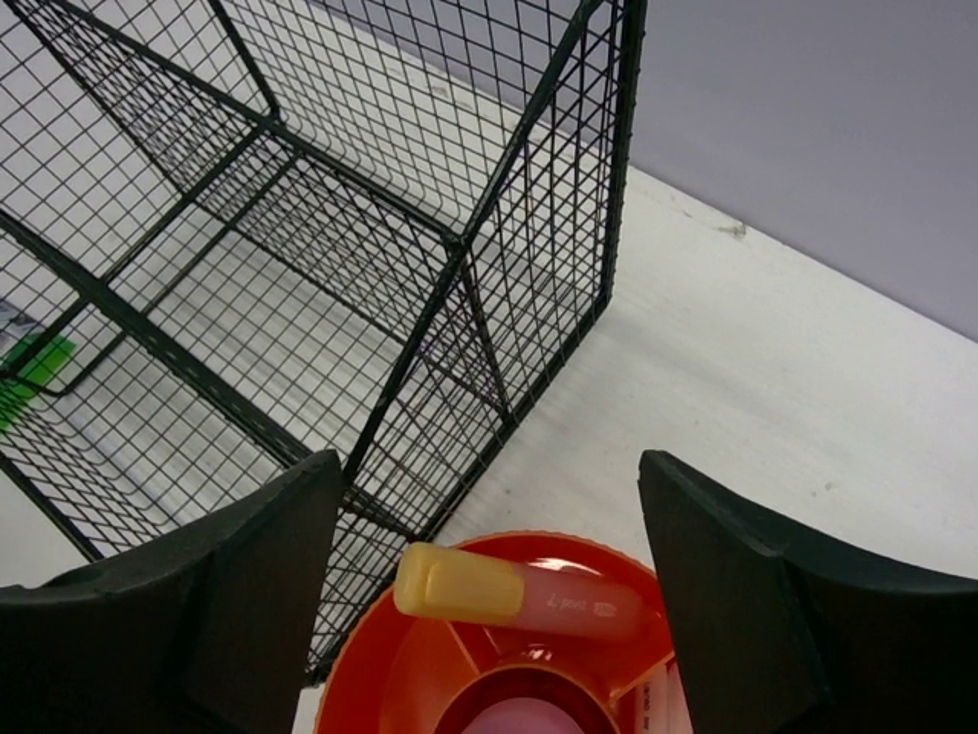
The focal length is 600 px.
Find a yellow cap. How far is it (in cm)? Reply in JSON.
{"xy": [512, 597], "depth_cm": 20.4}
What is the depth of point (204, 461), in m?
0.344
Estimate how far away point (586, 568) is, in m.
0.221
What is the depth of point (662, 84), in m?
0.326
